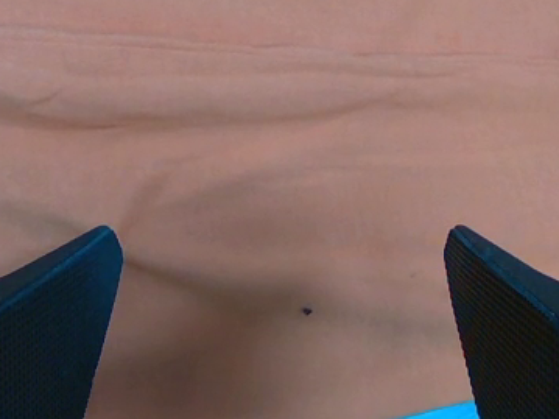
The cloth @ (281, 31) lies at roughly two hundred millimetres from the camera.
